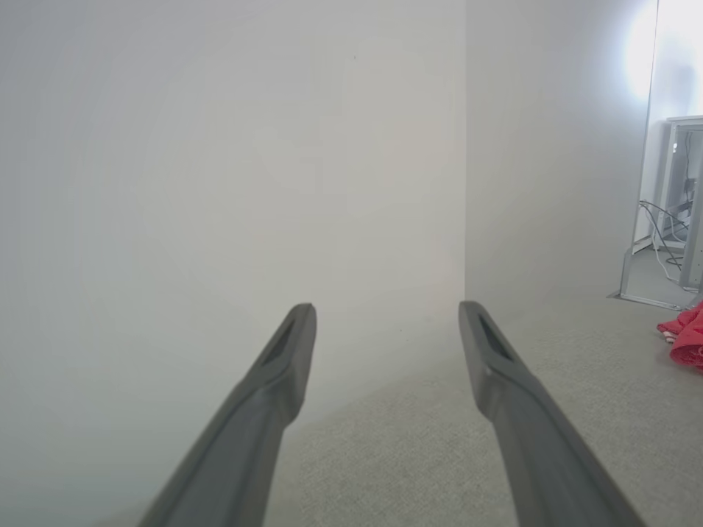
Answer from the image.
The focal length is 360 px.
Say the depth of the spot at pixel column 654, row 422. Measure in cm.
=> 25.5
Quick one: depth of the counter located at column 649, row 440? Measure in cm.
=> 24.1
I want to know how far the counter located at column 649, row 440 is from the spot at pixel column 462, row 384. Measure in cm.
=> 15.4
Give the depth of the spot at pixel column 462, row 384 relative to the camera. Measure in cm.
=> 34.7
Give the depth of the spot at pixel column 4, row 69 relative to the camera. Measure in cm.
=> 26.0
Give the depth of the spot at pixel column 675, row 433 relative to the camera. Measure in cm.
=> 24.2
